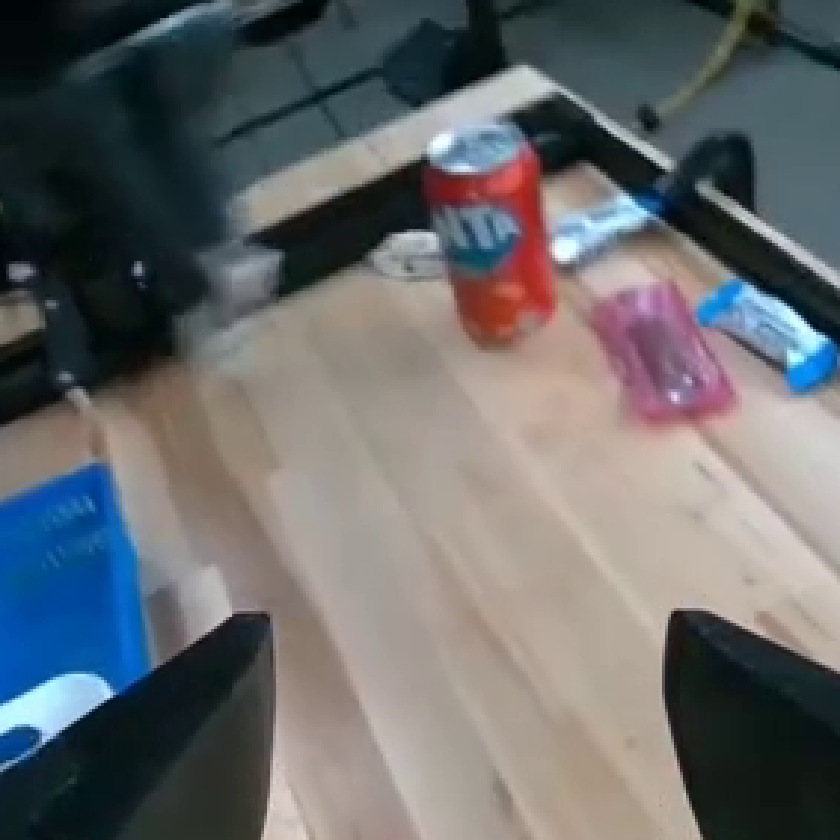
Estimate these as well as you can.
true width of the pink packet seen at (648, 333)	2 inches
